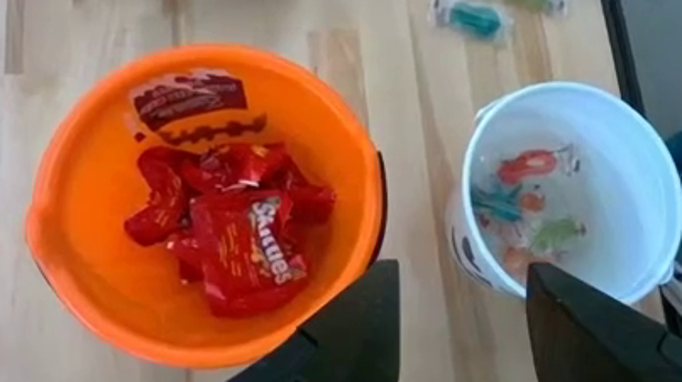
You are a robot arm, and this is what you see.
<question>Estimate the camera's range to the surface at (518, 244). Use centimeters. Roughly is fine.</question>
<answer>40 centimeters</answer>
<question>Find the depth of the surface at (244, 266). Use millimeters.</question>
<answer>351 millimeters</answer>
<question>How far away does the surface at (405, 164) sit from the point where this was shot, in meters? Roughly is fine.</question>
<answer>0.44 meters</answer>
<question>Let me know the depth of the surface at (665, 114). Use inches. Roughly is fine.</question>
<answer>54 inches</answer>
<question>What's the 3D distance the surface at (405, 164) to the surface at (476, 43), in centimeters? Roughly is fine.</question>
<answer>13 centimeters</answer>
